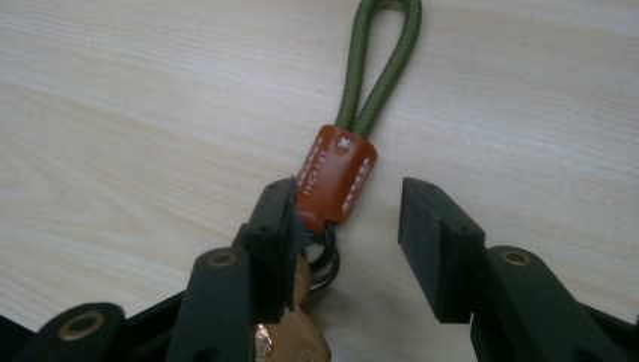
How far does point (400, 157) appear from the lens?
134mm

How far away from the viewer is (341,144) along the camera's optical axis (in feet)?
0.43

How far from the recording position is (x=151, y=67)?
0.519 ft

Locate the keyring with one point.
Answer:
(336,174)

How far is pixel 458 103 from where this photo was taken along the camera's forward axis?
132mm

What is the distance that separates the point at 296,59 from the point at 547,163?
0.362ft

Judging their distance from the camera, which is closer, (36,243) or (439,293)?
(439,293)

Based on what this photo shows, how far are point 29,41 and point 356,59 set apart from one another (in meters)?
0.17

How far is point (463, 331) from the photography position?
0.12m

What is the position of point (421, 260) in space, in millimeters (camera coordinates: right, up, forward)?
(26, -20, 84)

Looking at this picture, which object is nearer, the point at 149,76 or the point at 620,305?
the point at 620,305

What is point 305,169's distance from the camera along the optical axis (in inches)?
5.24

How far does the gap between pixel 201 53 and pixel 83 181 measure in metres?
0.09

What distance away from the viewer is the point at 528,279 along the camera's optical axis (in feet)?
0.20

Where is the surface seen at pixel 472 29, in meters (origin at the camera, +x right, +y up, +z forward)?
(0.063, 0.062, 0.134)

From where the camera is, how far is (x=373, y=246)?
0.436ft

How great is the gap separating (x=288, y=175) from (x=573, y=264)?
4.46 inches

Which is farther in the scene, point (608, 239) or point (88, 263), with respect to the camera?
point (88, 263)
